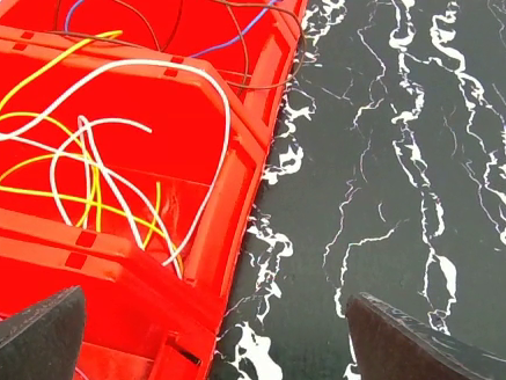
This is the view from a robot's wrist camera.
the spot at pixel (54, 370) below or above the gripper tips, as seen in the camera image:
below
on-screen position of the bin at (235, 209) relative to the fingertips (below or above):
above
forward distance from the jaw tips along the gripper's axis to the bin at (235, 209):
0.09 metres
